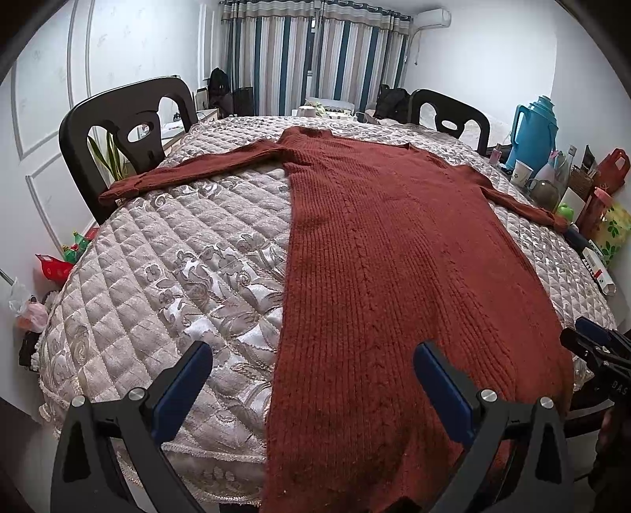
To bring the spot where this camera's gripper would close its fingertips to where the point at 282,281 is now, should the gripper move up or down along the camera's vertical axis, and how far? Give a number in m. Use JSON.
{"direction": "up", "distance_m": 0.027}

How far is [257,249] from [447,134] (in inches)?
32.80

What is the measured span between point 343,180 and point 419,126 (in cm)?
65.2

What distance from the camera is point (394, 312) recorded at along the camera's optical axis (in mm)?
156

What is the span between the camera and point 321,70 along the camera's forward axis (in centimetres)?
302.1

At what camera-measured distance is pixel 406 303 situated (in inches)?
6.35

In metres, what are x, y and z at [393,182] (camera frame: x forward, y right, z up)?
(0.310, 0.115, 0.124)

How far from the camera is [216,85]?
2.617 m

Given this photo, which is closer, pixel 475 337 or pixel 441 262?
pixel 475 337

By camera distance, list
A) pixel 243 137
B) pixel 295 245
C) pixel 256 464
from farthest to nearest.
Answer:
pixel 243 137
pixel 295 245
pixel 256 464

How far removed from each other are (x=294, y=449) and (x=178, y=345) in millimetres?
98

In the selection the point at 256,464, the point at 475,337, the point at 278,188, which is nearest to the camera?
the point at 256,464

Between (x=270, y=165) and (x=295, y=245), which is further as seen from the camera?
(x=270, y=165)

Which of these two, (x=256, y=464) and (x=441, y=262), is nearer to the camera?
(x=256, y=464)

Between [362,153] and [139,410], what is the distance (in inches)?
17.35

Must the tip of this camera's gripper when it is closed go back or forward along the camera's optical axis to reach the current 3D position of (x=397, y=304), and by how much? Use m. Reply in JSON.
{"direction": "forward", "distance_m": 0.030}

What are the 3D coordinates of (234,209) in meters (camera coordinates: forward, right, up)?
(0.245, -0.082, 0.067)

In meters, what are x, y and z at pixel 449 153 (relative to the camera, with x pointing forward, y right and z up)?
(0.540, 0.388, 0.331)

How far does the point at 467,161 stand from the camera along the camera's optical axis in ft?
1.728

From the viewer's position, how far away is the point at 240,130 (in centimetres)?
47.9

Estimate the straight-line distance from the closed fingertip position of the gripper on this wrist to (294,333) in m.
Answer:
0.017

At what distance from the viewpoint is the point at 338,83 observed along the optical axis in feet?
10.541

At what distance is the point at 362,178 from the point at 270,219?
0.486 ft

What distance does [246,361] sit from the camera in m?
0.137

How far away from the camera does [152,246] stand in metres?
0.199

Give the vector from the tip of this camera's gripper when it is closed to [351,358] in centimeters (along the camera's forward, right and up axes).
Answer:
(0.3, 2.4, -1.6)

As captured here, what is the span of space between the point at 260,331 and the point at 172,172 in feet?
0.971
